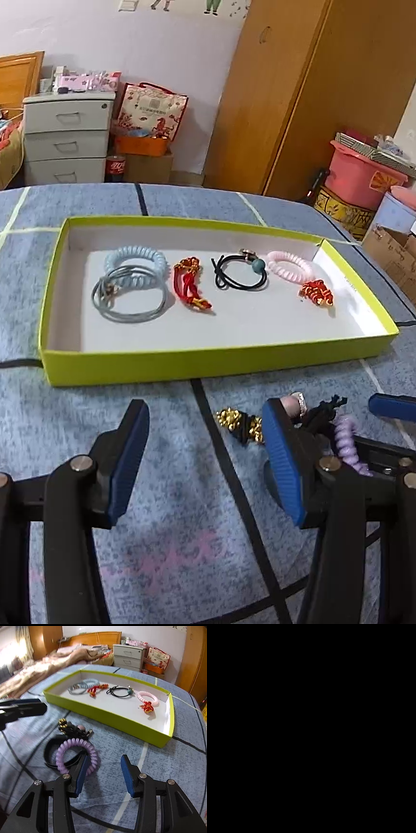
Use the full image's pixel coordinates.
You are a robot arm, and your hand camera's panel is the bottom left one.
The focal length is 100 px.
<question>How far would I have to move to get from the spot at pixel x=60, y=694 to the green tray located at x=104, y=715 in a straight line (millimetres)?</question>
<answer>About 163 millimetres.</answer>
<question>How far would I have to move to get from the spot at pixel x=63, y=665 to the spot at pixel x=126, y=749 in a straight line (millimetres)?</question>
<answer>About 858 millimetres.</answer>
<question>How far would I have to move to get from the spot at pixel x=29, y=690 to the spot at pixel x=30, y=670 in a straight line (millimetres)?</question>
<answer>About 1090 millimetres.</answer>
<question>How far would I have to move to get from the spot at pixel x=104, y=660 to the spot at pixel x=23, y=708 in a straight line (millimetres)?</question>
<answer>About 1255 millimetres.</answer>
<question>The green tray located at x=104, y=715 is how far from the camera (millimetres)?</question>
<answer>About 146 millimetres.</answer>
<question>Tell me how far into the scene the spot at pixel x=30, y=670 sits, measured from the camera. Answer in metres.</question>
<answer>About 0.843 metres.</answer>
